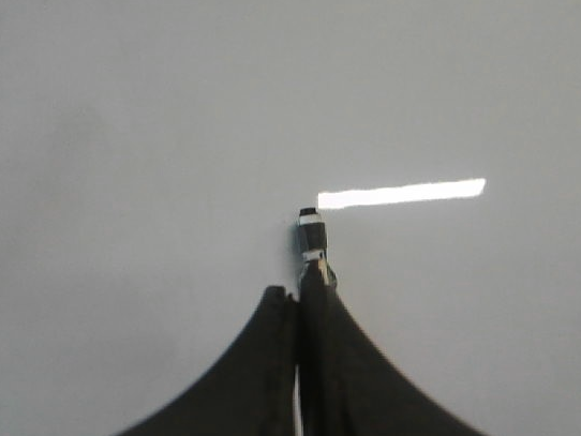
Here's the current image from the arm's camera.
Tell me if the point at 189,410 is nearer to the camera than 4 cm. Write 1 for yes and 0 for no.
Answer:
0
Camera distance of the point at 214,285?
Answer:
42.5 cm.
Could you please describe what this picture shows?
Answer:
The picture shows a dark, tapering gripper reaching up from the bottom edge towards a slender dark-and-white object, with a plain pale grey background and a bright white strip to the upper right.
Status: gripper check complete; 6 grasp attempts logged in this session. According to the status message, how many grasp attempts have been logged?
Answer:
The status message reports 6 grasp attempts.
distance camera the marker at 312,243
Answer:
40.5 cm.
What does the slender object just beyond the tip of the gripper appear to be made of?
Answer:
It appears to be made of plastic.
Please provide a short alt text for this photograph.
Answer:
A small dark-and-white, marker-like object lies beyond a dark gripper against a pale grey background with a bright white strip.
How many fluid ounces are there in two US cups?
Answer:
There are 16 US fluid ounces in two US cups.
